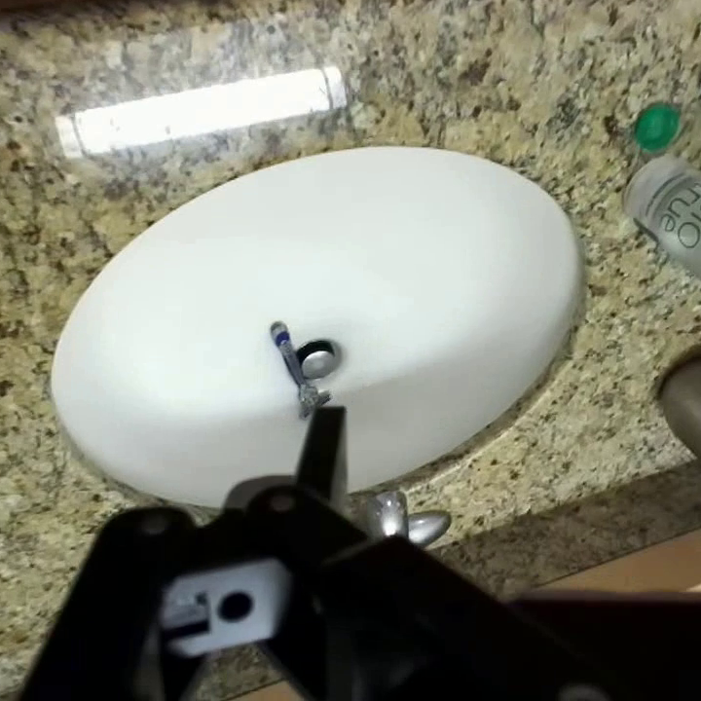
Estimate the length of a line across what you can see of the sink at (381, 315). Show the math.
Physical size ~ 40.8 cm
Edges: (51, 367), (584, 284)
Size in the image = sqrt((584 - 51)**2 + (367 - 284)**2) = 539 px
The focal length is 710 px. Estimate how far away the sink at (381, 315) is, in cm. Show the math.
Distance = focal length * physical size / size in the image = 710 * 40.8 / 539 = 53.7 cm
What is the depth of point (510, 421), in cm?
66.7
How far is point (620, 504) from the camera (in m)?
0.81
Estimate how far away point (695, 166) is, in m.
0.55
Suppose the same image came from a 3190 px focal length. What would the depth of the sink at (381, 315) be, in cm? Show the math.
Distance = focal length * physical size / size in the image = 3190 * 40.8 / 539 = 241.5 cm
